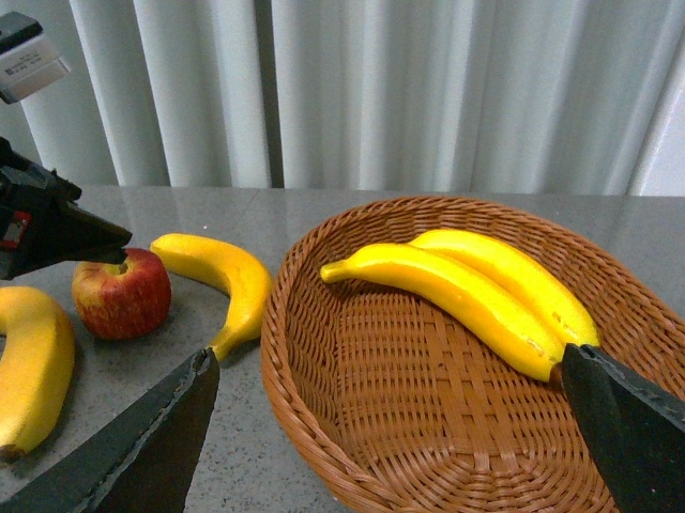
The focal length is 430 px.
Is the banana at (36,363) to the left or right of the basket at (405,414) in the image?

Left

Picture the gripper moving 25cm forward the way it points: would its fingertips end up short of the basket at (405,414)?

No

